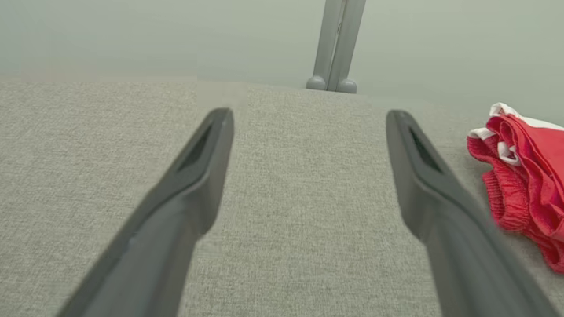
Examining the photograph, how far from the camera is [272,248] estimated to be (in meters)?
0.25

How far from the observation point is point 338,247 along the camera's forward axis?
0.844 ft

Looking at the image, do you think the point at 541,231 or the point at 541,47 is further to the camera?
the point at 541,47

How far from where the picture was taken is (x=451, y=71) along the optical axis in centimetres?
78.4

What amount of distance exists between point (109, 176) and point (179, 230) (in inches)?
9.33

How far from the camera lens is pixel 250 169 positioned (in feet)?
1.01

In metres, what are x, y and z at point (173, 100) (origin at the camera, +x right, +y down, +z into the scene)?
(-0.108, -0.058, 0.385)

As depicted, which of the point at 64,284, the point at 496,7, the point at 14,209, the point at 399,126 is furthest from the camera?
the point at 496,7

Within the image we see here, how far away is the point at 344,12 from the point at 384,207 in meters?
0.52

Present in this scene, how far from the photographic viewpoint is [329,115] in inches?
15.58

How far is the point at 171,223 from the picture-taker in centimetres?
7.4

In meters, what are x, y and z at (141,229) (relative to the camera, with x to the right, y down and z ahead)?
(-0.025, 0.012, 0.072)

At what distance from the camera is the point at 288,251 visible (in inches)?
9.91

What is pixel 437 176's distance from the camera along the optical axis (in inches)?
3.20

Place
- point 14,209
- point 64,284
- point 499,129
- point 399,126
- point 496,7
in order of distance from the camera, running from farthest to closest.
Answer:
point 496,7 > point 499,129 > point 14,209 > point 64,284 > point 399,126

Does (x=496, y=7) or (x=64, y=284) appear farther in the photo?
(x=496, y=7)

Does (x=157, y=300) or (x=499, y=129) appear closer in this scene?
(x=157, y=300)

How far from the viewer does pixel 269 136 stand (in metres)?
0.35

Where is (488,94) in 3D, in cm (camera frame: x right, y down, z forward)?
(46.0, -14.0, 82.0)

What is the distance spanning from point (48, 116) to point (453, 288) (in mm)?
367

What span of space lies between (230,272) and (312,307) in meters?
0.05

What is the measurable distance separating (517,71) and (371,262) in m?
0.75

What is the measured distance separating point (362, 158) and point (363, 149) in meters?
0.02
